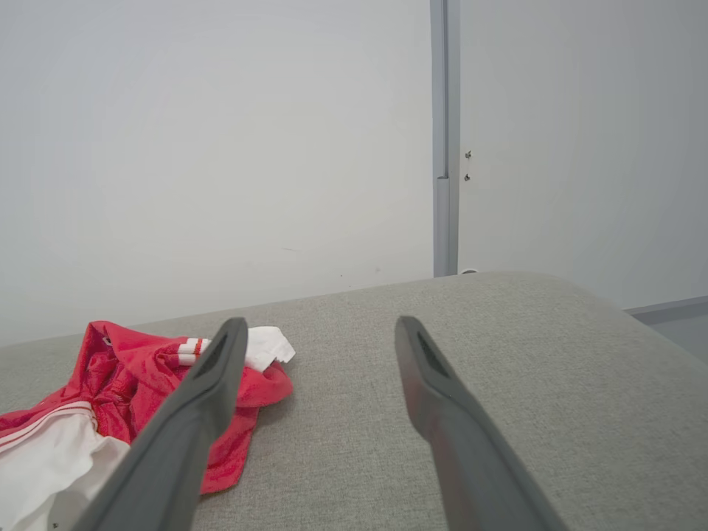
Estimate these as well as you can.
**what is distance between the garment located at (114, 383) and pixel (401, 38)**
0.568 metres

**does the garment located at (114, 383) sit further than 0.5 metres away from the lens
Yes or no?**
no

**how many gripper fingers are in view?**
There are two gripper fingers in view.

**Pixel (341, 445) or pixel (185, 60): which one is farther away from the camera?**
pixel (185, 60)

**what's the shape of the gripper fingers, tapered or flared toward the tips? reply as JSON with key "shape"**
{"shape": "tapered"}

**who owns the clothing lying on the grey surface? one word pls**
Unknown

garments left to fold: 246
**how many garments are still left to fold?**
246 garments left

